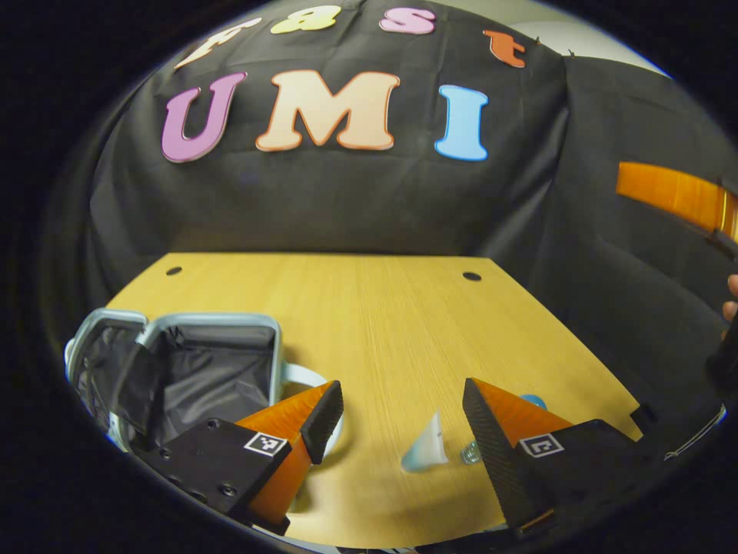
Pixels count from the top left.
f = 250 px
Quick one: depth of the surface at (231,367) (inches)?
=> 11.2 in
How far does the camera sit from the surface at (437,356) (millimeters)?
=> 347 mm
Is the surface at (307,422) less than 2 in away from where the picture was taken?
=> No
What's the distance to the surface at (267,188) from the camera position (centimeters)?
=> 55.1 cm
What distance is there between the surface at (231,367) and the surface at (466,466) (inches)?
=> 13.0 in
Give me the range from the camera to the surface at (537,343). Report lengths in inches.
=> 14.7 in
